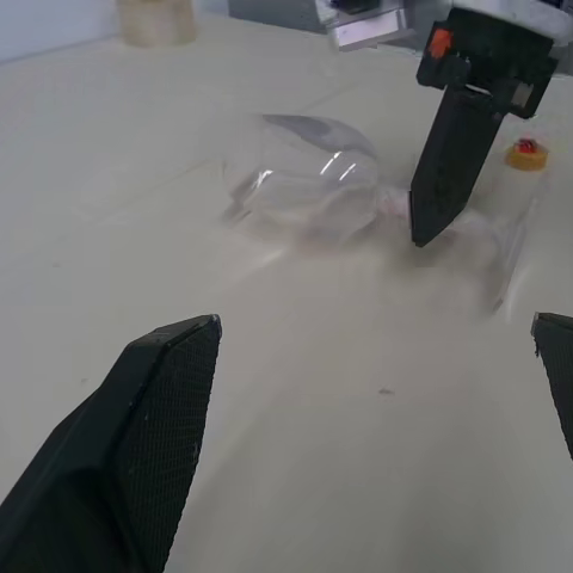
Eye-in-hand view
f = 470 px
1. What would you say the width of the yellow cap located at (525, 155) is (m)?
Around 0.031 m.
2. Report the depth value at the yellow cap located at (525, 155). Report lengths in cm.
Around 35.6 cm.
